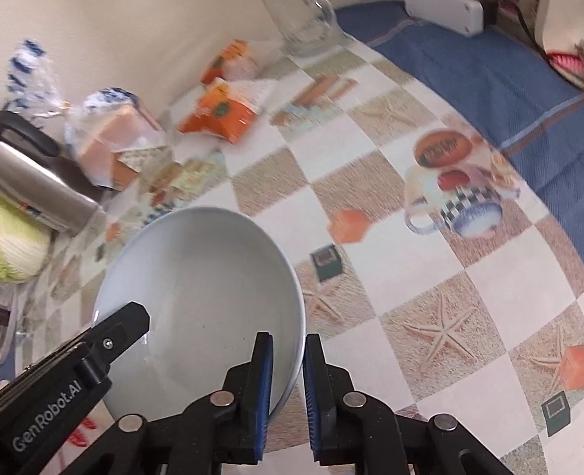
Is it the case that point (30, 225) is closer to the camera than point (531, 251)? Reply YES or NO.
NO
Depth estimate for the bowl at (201, 295), please. Measure in cm.
15.1 centimeters
whats closer to the camera point (137, 133) or point (413, 343)
point (413, 343)
How far into the scene is point (365, 317), counting from the camera in cm?
18.6 centimeters
How far back from the lens is point (382, 359) in cm?
16.9 centimeters
